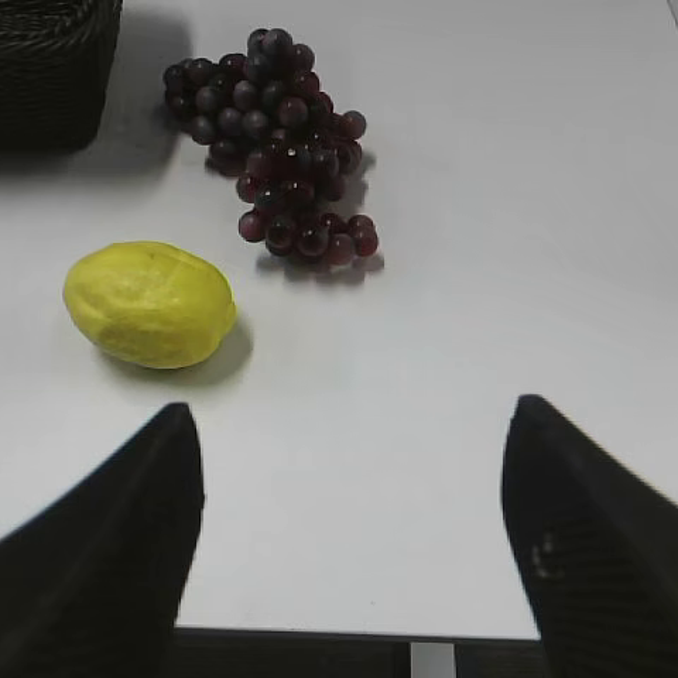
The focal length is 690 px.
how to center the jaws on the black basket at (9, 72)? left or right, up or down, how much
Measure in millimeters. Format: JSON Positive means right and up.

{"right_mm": -200, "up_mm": 32}

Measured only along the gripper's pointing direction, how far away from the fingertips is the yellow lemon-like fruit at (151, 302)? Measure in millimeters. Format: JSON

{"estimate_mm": 222}

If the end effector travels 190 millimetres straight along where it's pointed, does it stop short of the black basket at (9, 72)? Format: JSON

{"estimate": true}

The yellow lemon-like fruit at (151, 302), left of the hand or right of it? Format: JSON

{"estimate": "left"}

